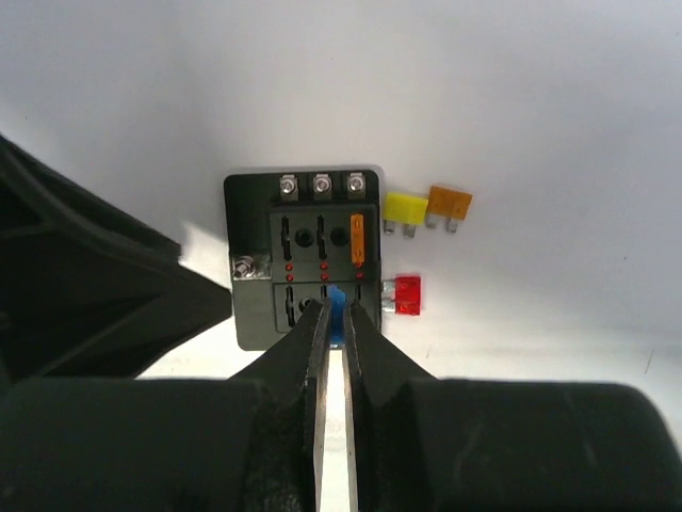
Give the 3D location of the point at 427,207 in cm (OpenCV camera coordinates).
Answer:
(3.8, -2.3, 19.0)

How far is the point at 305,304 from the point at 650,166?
16.6cm

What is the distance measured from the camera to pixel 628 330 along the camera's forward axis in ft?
0.66

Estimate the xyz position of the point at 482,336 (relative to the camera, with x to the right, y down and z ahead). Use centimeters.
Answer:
(6.8, 3.8, 20.5)

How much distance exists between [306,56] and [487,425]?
182mm

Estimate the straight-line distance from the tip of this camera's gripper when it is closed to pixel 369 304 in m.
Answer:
0.04

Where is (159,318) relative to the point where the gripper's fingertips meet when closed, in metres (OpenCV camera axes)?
(-0.057, 0.002, -0.008)

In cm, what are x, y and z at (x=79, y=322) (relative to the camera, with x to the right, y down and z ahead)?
(-7.6, 1.8, 12.0)

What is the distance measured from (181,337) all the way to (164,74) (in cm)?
11.7

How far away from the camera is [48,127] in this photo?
0.19m

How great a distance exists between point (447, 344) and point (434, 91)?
0.12 meters

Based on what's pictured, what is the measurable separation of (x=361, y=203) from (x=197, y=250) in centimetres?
8.3

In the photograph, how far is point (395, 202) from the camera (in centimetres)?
18.9

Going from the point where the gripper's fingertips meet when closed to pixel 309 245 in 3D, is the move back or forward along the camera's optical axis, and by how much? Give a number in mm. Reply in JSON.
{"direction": "forward", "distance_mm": 29}

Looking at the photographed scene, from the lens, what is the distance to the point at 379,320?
7.61 inches

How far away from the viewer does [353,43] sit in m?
0.18

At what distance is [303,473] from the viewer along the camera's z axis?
0.203ft

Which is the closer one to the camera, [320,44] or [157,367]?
[320,44]

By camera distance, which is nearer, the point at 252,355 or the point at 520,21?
the point at 520,21

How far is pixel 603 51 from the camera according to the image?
175 millimetres

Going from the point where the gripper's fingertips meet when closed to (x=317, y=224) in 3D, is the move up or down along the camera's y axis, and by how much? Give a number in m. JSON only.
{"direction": "up", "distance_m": 0.032}

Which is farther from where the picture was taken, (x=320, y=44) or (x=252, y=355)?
(x=252, y=355)

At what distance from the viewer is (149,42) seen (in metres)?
0.18

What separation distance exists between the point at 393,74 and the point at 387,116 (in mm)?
18

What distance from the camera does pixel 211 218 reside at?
0.20 meters
